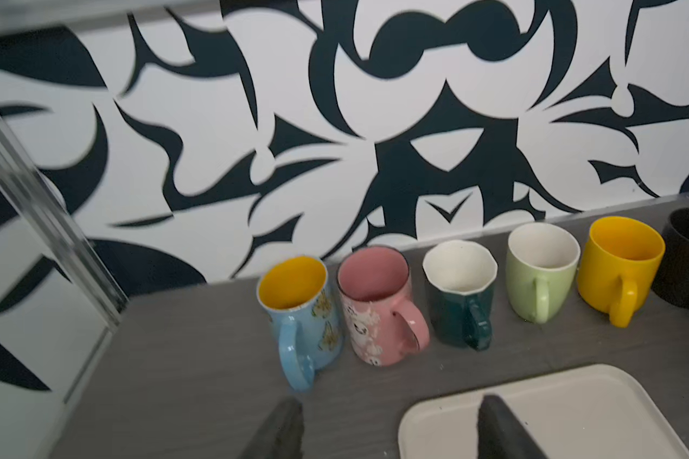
Query: The handle seen at <620, 314> sits on which side of the fingers, left or right? Answer in a sentence.
Result: In this image, the handle seen at <620, 314> sits on the gripper's right.
Query: My fingers need to get to the beige tray seen at <602, 432>. Left or right, up or down, forward or back, by how much each? Answer in a sentence.
Result: For the tool tip to get to the beige tray seen at <602, 432>, move it 9 inches right, 11 inches down and 7 inches forward.
Query: Which side of the fingers is the pale green ceramic mug seen at <544, 250> on, and how far over? Answer in a sentence.
Result: For the fingers to line up with the pale green ceramic mug seen at <544, 250>, the hand should shift 8 inches right.
Query: Find the depth of the pale green ceramic mug seen at <544, 250>. Answer in a sentence.
Result: The pale green ceramic mug seen at <544, 250> lies at roughly 19 inches from the camera.
